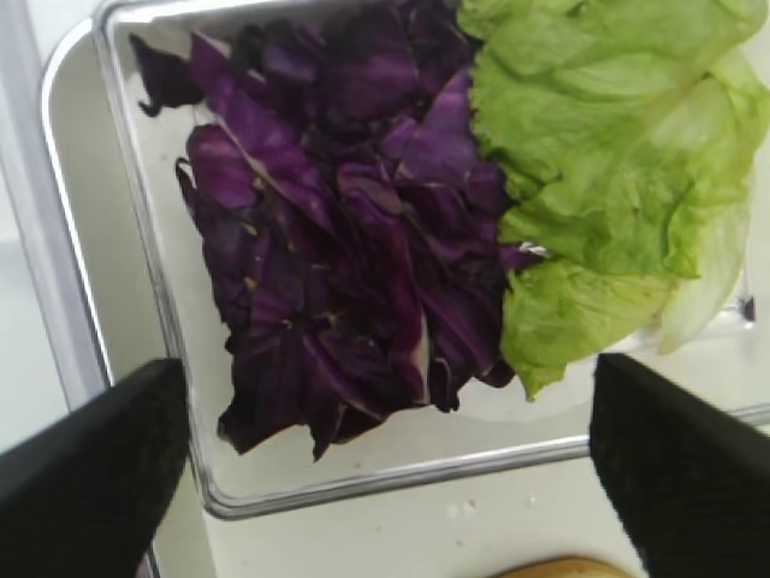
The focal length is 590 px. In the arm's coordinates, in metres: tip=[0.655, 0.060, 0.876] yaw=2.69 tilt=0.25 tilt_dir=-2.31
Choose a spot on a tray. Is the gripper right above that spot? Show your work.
Tray: pixel (426, 446)
Where the gripper would land: (373, 324)
Error right in the picture ≈ 0.020 m
Error up in the picture ≈ -0.049 m
Picture right, in the arm's axes = (cos(yaw), sin(yaw)) = (cos(2.69), sin(2.69)) = (-0.900, 0.436)
Picture up, in the arm's axes = (-sin(yaw), cos(yaw)) = (-0.436, -0.900)
Move = error right × picture right + error up × picture up = 0.020 × (-0.900, 0.436) + (-0.049) × (-0.436, -0.900) = (0.003, 0.053) m
Goal = tip + move = (0.655, 0.060) + (0.003, 0.053) = (0.658, 0.113) m
Length of the move = √(0.003² + 0.053²) = 0.053 m
Lined up (within 0.02 m)? 0.053 ≥ 0.02, so no
